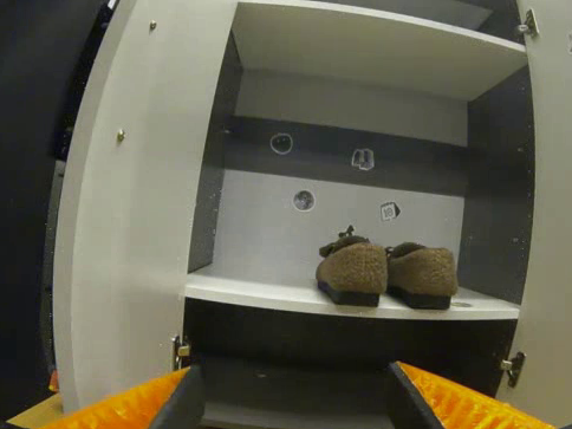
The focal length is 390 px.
camera range to the point at (115, 196):
240 mm.
camera range to the point at (128, 307):
275 mm.
camera range to the point at (350, 417):
439 mm.
camera range to the point at (546, 223):
406 mm.
camera range to the point at (1, 121):
689 mm.
camera range to the point at (156, 15):
242 mm.
straight-line distance the point at (546, 223) to the point at (31, 193):
1099 mm.
depth to the point at (31, 193):
833 mm.
